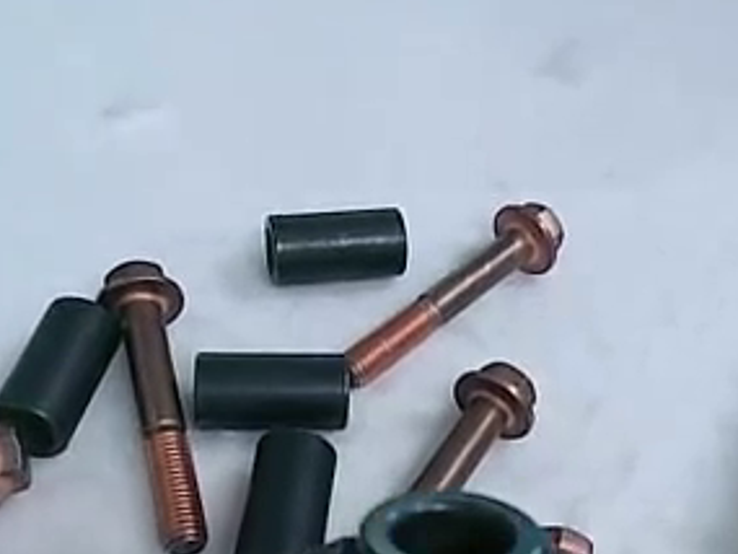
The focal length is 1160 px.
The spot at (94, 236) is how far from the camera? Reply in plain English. Depth: 317 mm.
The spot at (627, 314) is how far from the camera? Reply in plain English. Depth: 308 mm.
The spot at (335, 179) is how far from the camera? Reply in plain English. Depth: 340 mm.
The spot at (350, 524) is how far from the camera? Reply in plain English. Depth: 254 mm.
